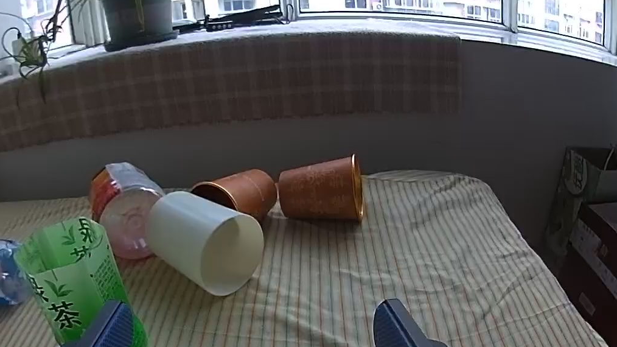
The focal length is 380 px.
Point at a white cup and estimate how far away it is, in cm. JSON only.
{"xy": [232, 254], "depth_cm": 33.0}
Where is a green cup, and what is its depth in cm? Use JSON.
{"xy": [59, 270], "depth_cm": 18.0}
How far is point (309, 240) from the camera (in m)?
0.383
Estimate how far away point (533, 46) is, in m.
0.487
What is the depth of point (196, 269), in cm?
29.3
